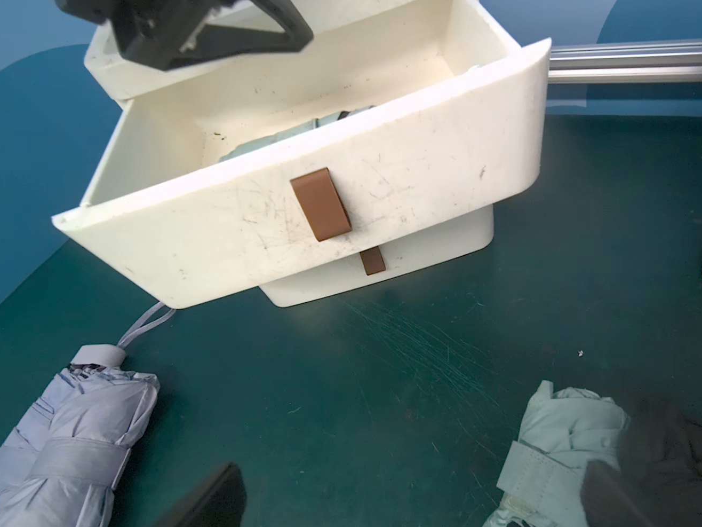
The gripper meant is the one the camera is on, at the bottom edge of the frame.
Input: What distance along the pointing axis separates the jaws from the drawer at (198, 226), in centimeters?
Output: 13.2 centimeters
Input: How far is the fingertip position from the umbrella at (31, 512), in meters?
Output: 0.366 meters
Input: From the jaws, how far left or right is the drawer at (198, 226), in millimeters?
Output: 118 millimeters left
